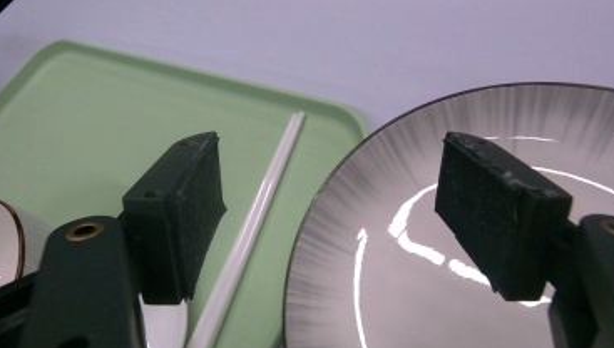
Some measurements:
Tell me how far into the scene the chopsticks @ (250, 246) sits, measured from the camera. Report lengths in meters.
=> 0.192 m
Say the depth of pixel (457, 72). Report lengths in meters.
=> 0.203 m
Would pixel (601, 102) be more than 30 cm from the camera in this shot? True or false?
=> false
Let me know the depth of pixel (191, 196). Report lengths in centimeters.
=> 8.1 cm
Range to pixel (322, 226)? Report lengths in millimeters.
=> 164 mm
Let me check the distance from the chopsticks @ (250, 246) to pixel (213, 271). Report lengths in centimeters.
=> 2.4 cm
